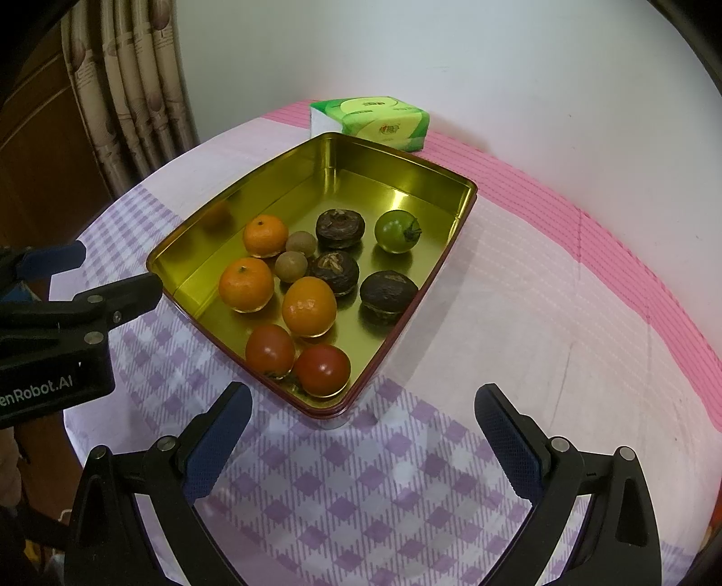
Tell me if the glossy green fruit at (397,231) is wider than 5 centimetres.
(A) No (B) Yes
(A)
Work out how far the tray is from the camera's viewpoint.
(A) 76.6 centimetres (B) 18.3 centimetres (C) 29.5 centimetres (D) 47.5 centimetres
(C)
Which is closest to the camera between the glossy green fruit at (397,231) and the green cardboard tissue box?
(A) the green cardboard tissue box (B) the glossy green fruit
(B)
